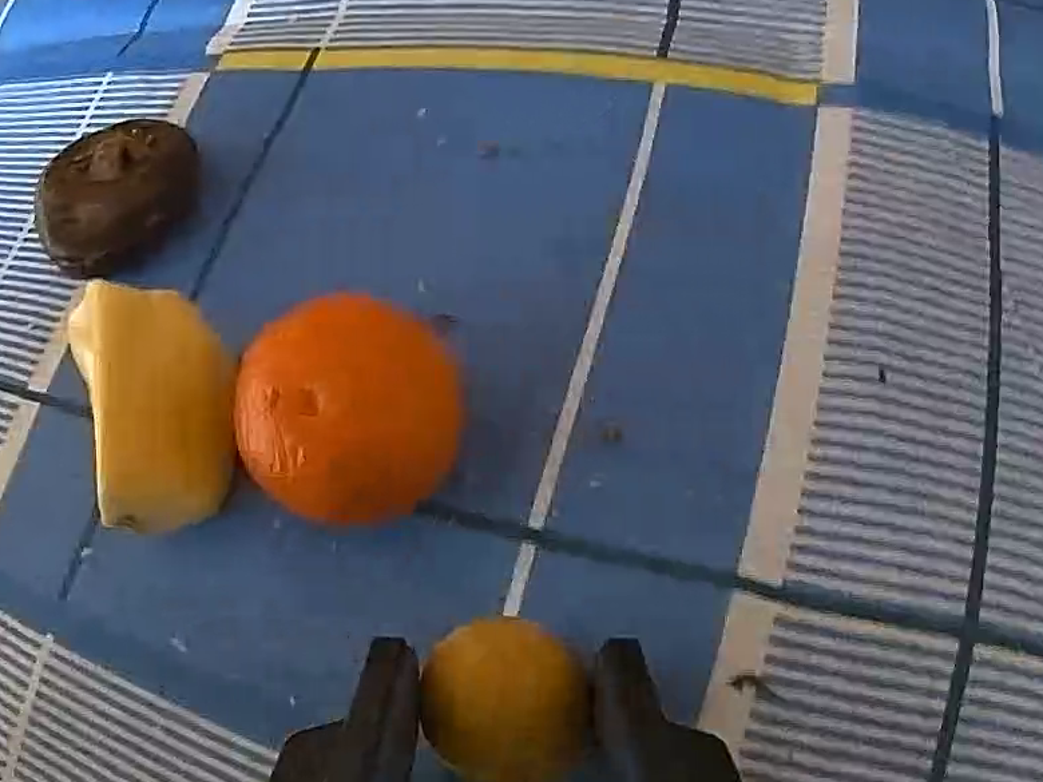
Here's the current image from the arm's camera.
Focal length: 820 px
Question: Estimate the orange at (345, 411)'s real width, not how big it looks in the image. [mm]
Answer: 38 mm

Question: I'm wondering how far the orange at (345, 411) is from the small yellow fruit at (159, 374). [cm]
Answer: 4.3 cm

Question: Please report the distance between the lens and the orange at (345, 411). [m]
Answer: 0.126 m

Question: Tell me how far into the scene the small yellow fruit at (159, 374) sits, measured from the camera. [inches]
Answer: 5.6 in

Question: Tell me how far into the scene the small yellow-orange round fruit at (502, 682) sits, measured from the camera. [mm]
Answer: 110 mm

